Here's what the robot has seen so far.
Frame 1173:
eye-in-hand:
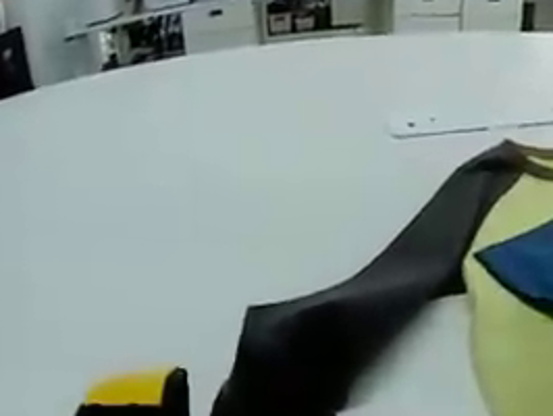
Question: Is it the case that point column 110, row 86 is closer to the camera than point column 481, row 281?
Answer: No.

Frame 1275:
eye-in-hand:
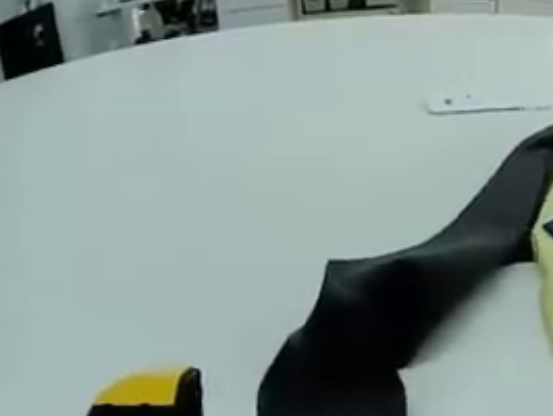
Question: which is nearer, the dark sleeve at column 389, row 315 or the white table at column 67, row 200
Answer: The dark sleeve.

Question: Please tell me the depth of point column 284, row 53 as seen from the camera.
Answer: About 83.0 cm.

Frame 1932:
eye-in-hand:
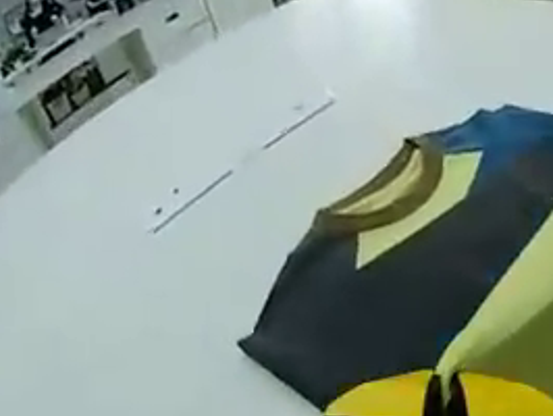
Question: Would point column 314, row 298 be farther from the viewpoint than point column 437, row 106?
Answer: No.

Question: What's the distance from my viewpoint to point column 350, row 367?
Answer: About 26.7 cm.

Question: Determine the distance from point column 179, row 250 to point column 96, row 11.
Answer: About 563.1 cm.

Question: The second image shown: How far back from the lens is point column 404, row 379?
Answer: About 24.0 cm.

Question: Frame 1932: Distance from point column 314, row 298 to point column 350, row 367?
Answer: About 6.8 cm.

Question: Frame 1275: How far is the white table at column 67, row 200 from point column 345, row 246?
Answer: About 35.5 cm.

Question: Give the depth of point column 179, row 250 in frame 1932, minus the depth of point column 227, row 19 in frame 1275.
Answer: -172.0 cm.

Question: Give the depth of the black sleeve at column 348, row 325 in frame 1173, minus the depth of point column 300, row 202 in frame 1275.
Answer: -15.7 cm.

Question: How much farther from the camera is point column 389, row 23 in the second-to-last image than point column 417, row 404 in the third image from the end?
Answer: 69.6 cm.

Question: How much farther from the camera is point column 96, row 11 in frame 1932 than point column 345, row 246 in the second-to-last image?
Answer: 459.7 cm.

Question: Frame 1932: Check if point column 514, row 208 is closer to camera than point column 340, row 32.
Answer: Yes.

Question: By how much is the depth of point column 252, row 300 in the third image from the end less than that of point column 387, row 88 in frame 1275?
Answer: 26.3 cm.

